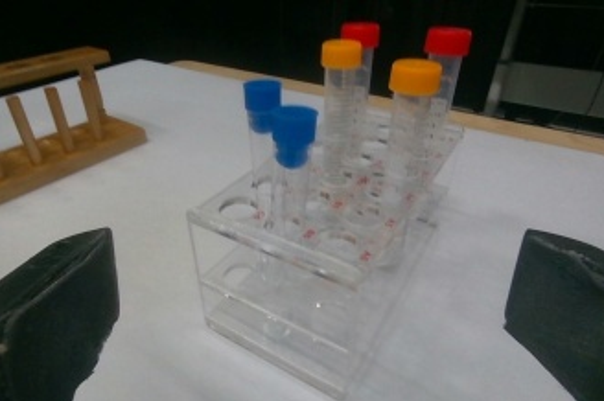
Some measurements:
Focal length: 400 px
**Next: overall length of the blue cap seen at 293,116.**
about 2.2 cm

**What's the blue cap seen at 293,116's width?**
about 1.4 cm

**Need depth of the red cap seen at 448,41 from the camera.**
about 19.8 cm

